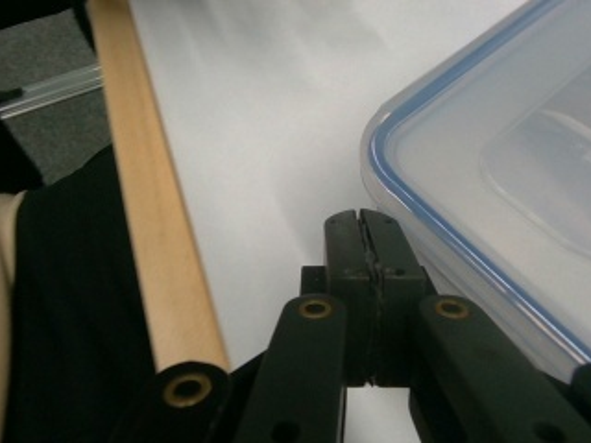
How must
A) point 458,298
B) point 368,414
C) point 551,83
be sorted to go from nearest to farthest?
point 458,298, point 368,414, point 551,83

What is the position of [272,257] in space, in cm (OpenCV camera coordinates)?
(-0.9, 1.5, 17.2)

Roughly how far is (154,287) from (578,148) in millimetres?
199

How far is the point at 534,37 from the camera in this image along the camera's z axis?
20.4 cm

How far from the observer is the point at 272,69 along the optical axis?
21.7 centimetres

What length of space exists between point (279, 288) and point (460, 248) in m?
0.08

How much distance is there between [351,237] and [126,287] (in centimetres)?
21.1

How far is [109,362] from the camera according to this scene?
247mm

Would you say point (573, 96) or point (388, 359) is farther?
point (573, 96)

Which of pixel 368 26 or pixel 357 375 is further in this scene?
pixel 368 26

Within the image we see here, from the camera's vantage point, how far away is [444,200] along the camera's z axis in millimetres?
171

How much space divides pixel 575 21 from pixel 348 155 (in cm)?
15.0

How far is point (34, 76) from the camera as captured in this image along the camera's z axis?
1.38 meters

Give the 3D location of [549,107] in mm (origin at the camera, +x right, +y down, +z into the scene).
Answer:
(123, -55, 185)

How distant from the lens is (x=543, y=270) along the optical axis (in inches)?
6.07

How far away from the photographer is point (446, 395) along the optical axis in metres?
0.06

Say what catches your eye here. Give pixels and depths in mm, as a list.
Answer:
- lidded box (571, 194): 166 mm

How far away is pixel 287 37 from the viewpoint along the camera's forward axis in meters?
0.23
